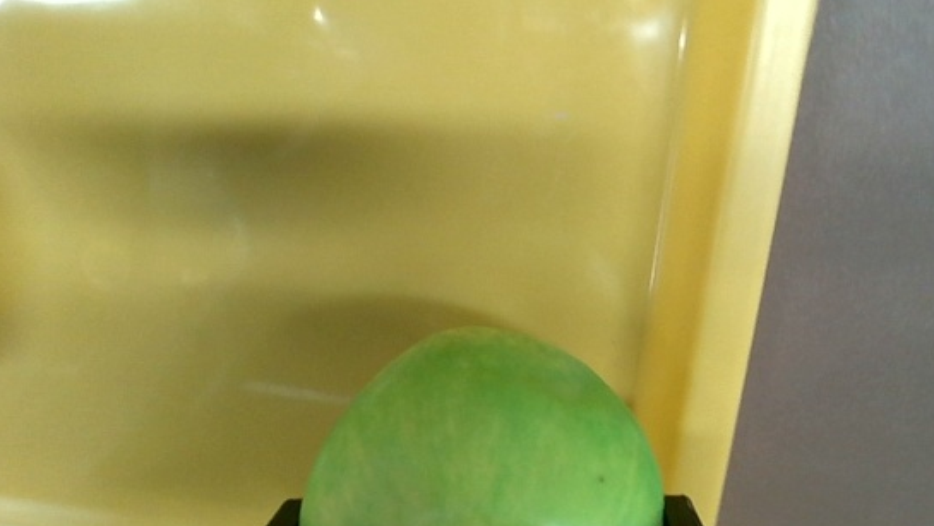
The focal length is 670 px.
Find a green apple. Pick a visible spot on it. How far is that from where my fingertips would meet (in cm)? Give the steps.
Where the fingertips would meet: pixel (488, 516), depth ≈ 16.4 cm
Green apple: pixel (480, 504), depth ≈ 11.9 cm
Forward = object depth − fingertip depth = 11.9 − 16.4 = -4.5 cm
Right of the fingertips ≈ 0.2 cm
Down from the fingertips ≈ -1.9 cm
Total distance = √(forward² + right² + down²) = √((-4.5)² + 0.2² + (-1.9)²) = 4.9 cm
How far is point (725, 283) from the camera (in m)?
0.163
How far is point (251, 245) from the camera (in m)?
0.200
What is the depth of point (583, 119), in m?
0.181
